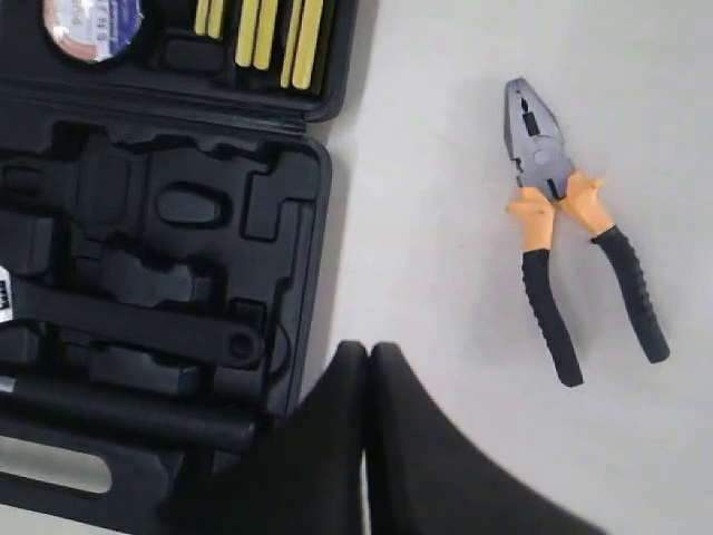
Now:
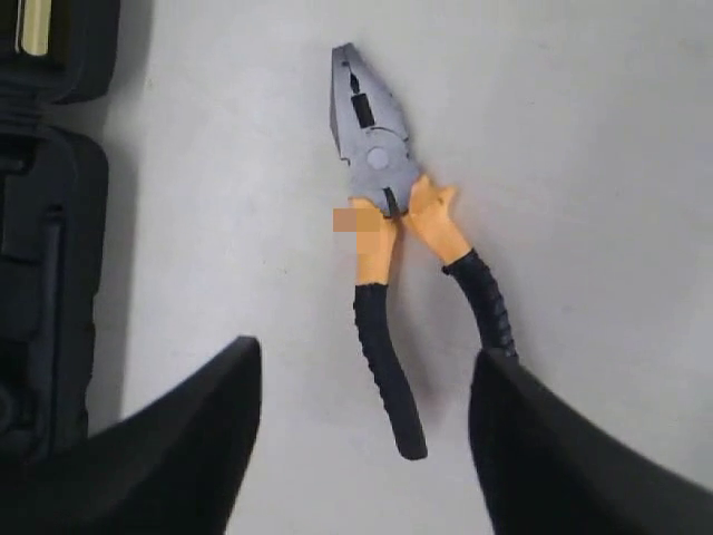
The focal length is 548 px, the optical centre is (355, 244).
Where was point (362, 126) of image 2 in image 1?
[530, 135]
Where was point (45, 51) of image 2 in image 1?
[307, 86]
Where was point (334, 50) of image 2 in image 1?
[509, 82]
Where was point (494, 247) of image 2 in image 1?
[630, 223]
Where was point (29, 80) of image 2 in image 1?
[297, 105]
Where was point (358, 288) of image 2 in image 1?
[525, 253]
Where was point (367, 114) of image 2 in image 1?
[533, 126]
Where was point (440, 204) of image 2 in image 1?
[593, 189]
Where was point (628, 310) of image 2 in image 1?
out of view
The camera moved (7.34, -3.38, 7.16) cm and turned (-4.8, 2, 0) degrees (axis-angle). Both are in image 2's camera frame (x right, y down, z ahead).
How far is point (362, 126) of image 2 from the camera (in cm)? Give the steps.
Same point in image 1: (530, 135)
Lens distortion: small
Corrected for the turn = (530, 135) rotated by (4.8, -2, 0) degrees = (512, 88)
Parallax in x = 512 - 362 = 150 px
Pixels from centre = 512 - 355 = 157 px
Depth = (focal length × move right - pixels from centre × move ahead) / parallax = (548 × 7.34 - 157 × 7.16) / 150 = (4022.32 - 1124.12) / 150 = 2898.2 / 150 = 19.3 cm
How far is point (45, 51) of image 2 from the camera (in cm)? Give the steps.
Same point in image 1: (307, 86)
Lens distortion: small
Corrected for the turn = (307, 86) rotated by (4.8, -2, 0) degrees = (286, 34)
Parallax in x = 286 - 45 = 241 px
Pixels from centre = 286 - 355 = -69 px
Depth = (focal length × move right - pixels from centre × move ahead) / parallax = (548 × 7.34 - (-69) × 7.16) / 241 = (4022.32 - (-494.04)) / 241 = 4516.36 / 241 = 18.7 cm
